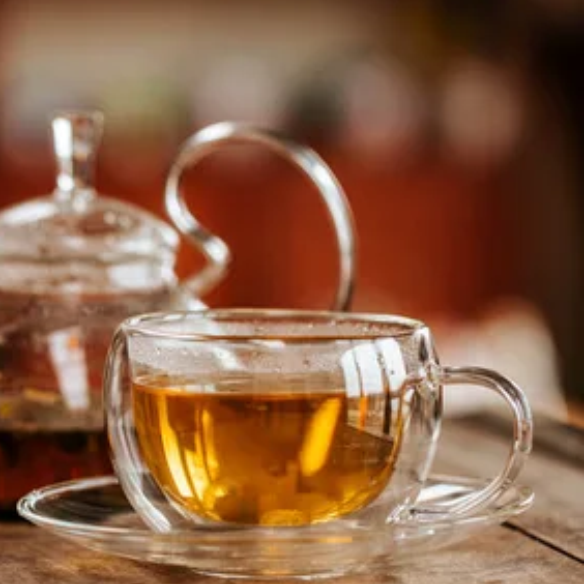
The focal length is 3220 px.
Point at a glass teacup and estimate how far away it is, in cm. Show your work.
Location: (288, 419)
Opposite edges: (106, 411), (529, 431)
Size in the image = sqrt((529 - 106)^2 + (431 - 411)^2) = 423 px
Real size: about 11.5 cm
Depth = focal length * real size / size in the image = 3220 * 11.5 / 423 = 87.5 cm
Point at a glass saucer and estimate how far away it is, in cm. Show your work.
Location: (257, 545)
Opposite edges: (17, 508), (514, 516)
Size in the image = sqrt((514 - 17)^2 + (516 - 508)^2) = 497 px
Real size: about 13.3 cm
Depth = focal length * real size / size in the image = 3220 * 13.3 / 497 = 86.2 cm
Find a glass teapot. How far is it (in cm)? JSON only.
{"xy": [34, 324], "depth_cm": 97.9}
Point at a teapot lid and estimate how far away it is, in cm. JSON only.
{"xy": [73, 212], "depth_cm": 98.8}
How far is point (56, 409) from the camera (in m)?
0.970
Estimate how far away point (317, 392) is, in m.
0.868
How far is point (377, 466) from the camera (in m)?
0.883
